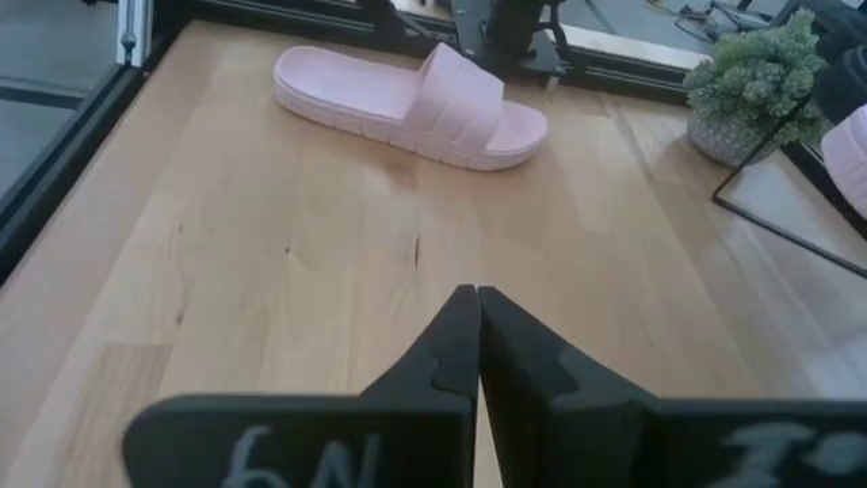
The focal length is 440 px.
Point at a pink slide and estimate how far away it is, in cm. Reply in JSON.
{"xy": [435, 110], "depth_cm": 36.2}
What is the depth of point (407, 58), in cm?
50.4
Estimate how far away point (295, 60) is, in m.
0.396
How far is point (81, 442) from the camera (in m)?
0.200
